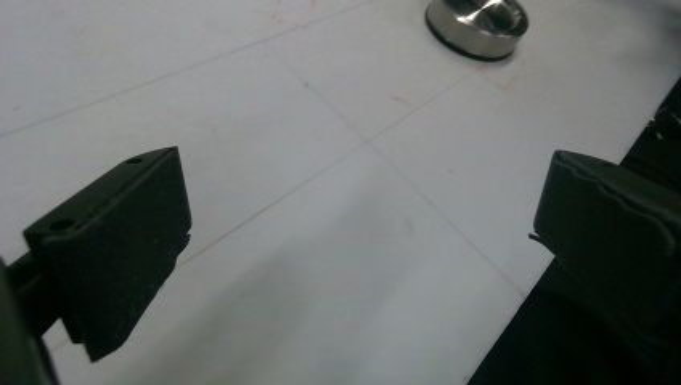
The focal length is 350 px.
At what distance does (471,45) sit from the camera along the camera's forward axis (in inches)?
9.51

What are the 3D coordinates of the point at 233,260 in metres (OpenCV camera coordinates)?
(-0.043, 0.027, 0.138)

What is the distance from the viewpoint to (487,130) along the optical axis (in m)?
0.21

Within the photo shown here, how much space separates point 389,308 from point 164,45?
179mm

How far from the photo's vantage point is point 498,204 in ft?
0.60

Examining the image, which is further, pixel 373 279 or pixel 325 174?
pixel 325 174

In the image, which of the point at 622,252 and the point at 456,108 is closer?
the point at 622,252

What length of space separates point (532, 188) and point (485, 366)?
105 mm

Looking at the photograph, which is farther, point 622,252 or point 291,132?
point 291,132

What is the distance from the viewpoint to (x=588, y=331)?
0.16 meters

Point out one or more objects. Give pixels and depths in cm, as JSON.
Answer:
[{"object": "lid", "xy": [477, 24], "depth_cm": 23.9}]

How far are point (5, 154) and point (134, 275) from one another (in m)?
0.13

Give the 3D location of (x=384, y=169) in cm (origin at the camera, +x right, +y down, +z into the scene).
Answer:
(2.2, -1.2, 17.9)

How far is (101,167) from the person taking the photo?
14.6cm

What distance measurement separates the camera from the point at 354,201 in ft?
0.54

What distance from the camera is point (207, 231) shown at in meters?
0.14

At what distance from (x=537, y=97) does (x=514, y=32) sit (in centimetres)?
4.9

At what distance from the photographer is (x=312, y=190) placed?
6.43 inches
